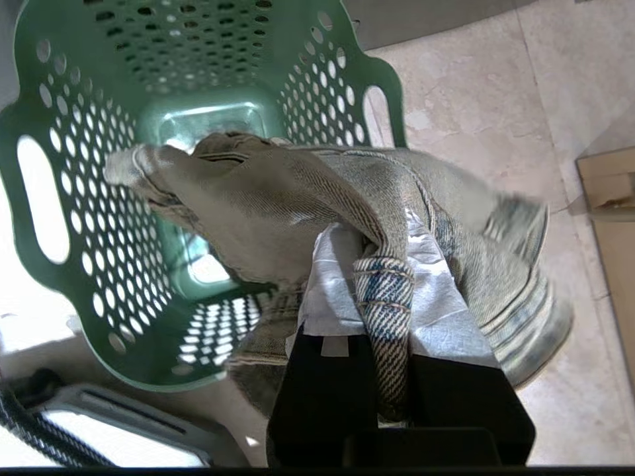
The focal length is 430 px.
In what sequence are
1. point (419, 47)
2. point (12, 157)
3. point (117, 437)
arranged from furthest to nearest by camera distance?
point (419, 47) → point (117, 437) → point (12, 157)

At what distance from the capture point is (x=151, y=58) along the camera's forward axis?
549mm

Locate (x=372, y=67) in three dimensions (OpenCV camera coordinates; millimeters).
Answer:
(52, -163, 404)

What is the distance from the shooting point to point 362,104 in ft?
1.449

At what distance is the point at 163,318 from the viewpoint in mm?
555

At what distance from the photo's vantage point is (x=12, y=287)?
65.6 cm

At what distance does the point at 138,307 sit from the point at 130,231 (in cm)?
10.0

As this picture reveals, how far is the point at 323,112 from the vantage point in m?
0.544

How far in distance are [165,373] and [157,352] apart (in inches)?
2.01

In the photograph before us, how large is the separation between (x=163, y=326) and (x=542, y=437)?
0.792 metres

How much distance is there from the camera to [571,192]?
0.853 metres

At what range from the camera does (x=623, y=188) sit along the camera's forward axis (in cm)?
76.1

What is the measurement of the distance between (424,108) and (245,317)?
49.9 centimetres

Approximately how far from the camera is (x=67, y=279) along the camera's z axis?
0.379m

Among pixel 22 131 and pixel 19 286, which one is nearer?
pixel 22 131

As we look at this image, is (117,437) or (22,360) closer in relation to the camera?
(117,437)

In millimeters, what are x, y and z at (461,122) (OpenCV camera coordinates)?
(273, -220, 801)

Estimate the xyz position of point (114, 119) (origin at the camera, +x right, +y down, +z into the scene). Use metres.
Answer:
(-0.262, -0.154, 0.567)

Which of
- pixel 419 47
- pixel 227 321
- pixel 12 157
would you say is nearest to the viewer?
pixel 12 157

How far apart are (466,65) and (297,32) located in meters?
0.429

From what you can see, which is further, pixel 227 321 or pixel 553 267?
pixel 553 267

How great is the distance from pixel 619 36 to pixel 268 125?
0.777 metres

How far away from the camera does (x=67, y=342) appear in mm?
669
